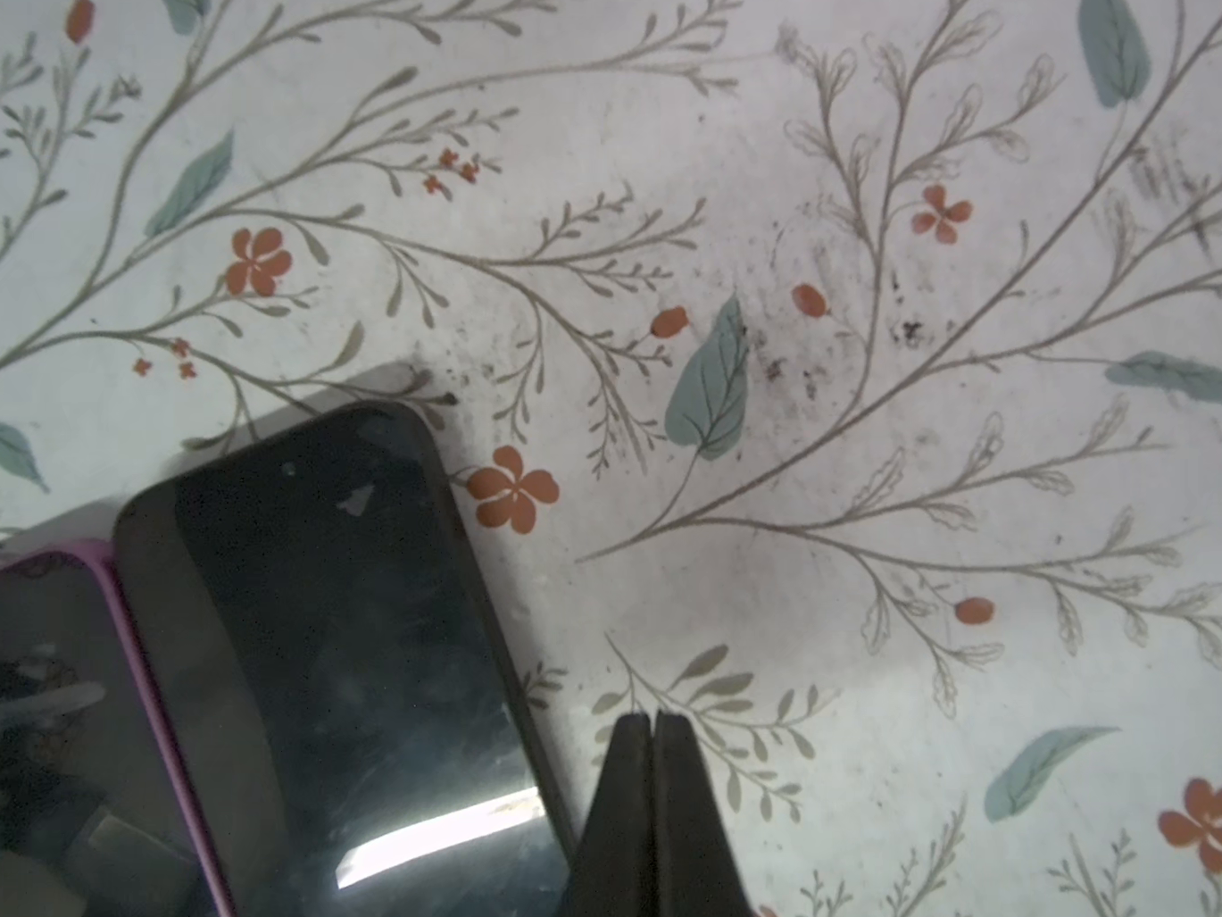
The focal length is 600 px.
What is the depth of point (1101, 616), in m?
0.127
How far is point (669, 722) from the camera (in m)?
0.089
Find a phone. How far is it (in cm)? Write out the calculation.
Position in the image: (306, 596)
Edge pixels: (186, 772), (509, 658)
Size in the image = sqrt((509 - 186)^2 + (772 - 658)^2) = 343 px
True size: about 7.2 cm
Distance = focal length * true size / size in the image = 600 * 7.2 / 343 = 12.6 cm
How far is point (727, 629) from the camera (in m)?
0.130
